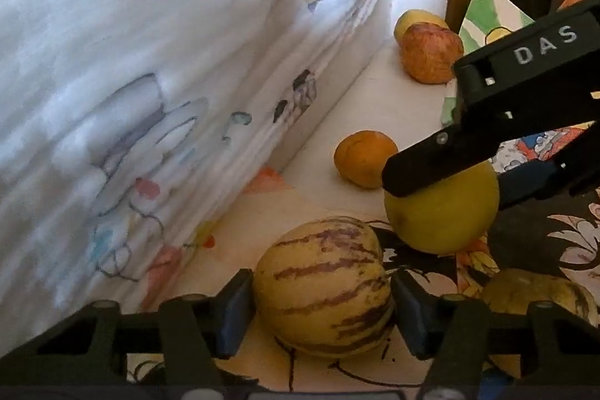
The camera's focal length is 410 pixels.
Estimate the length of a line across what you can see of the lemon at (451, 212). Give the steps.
Physical span ≈ 5.3 cm
Edges: (393, 230), (499, 198)
Apparent span = √((499 − 393)² + (230 − 198)²) = 111 px
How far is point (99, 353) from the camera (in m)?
0.067
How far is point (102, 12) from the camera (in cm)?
6.1
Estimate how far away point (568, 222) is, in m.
0.228
